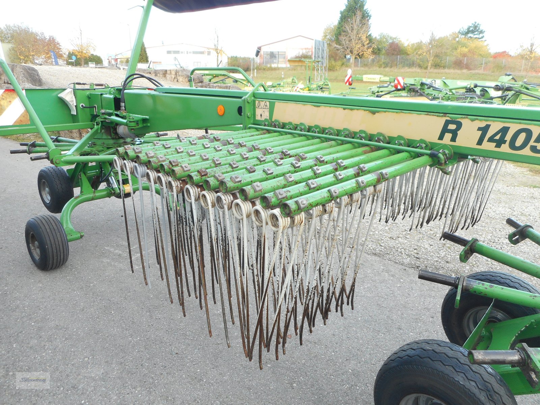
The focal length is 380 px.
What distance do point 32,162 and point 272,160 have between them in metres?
6.22

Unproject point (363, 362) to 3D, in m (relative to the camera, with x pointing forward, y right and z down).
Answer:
(2.20, 0.54, 0.93)

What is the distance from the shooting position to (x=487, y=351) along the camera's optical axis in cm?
129

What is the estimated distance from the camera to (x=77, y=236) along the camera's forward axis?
3.13 meters

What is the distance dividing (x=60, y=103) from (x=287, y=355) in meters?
3.03

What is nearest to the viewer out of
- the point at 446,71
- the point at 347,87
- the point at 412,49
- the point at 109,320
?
the point at 109,320

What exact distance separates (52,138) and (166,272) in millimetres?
3007

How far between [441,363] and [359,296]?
1404 millimetres

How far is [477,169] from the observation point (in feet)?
8.85

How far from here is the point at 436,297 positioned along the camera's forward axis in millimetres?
2805

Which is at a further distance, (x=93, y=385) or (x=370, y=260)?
(x=370, y=260)

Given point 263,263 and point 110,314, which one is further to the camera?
point 110,314

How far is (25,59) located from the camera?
16.3 metres

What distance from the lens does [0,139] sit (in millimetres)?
8539

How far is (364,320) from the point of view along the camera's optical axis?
255 centimetres

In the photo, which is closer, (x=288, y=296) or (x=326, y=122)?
(x=288, y=296)

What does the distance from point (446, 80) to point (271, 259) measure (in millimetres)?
10078

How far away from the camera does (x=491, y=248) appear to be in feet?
6.63

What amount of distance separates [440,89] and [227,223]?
23.0 ft

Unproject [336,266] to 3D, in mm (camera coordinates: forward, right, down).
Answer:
(3098, 541, 525)

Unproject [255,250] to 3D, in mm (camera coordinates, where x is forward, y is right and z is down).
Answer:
(1705, -64, 218)

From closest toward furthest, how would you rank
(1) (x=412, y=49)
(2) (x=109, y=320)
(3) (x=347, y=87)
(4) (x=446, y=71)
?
(2) (x=109, y=320) < (3) (x=347, y=87) < (4) (x=446, y=71) < (1) (x=412, y=49)

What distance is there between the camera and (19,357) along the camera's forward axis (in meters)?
2.18
